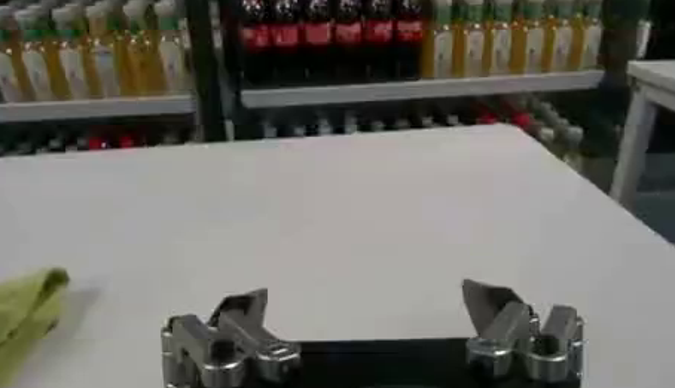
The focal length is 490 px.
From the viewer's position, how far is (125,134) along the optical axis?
4.147 ft

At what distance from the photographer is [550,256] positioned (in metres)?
0.42

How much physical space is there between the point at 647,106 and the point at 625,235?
749mm

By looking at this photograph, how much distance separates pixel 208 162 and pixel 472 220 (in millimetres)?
333

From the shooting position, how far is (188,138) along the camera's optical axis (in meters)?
1.32

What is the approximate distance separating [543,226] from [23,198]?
0.55m

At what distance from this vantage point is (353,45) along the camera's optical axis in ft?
3.77

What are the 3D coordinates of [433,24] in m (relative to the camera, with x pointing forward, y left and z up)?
(1.139, -0.224, 0.395)

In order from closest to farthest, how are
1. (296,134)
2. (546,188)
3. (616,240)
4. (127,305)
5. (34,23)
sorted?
(127,305) < (616,240) < (546,188) < (34,23) < (296,134)

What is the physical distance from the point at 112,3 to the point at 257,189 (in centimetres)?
83.8

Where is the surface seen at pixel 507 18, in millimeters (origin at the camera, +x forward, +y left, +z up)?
(1139, -401, 412)

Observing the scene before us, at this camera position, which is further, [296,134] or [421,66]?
[296,134]

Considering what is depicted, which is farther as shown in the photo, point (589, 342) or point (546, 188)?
point (546, 188)

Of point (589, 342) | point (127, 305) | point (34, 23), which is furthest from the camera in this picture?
point (34, 23)

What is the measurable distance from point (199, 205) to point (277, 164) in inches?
4.97

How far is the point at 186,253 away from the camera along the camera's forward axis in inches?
17.55

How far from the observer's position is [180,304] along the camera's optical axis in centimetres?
38.4

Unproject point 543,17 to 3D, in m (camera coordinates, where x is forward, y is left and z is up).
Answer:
(1.152, -0.492, 0.422)

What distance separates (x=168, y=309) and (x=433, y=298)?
20.2 centimetres

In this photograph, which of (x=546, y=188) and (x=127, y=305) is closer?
(x=127, y=305)

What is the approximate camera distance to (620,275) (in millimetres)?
396

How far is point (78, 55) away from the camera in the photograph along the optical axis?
110.6 cm

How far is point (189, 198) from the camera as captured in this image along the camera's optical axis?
0.54m
